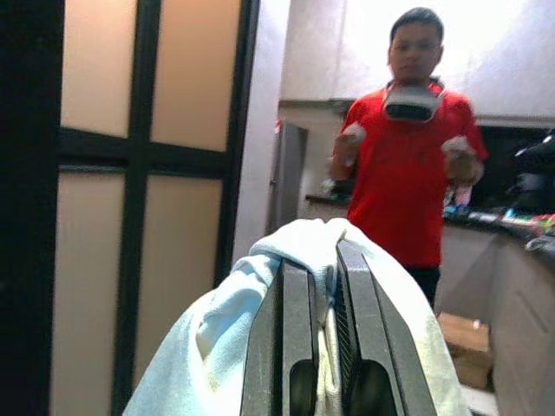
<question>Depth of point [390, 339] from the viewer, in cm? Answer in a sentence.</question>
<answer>The camera is 7.3 cm from point [390, 339].</answer>
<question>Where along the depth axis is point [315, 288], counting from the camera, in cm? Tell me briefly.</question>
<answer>Roughly 8.9 cm.</answer>
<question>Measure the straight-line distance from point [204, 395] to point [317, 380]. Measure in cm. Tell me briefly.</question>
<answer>Straight line: 2.7 cm.</answer>
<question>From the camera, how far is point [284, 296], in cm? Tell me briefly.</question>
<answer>8.2 cm or so.</answer>
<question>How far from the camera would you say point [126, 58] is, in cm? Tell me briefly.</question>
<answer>79.8 cm, roughly.</answer>
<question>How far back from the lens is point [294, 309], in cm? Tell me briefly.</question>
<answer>Approximately 7.9 cm.</answer>
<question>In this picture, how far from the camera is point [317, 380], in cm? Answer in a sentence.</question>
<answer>I'd estimate 7.3 cm.</answer>
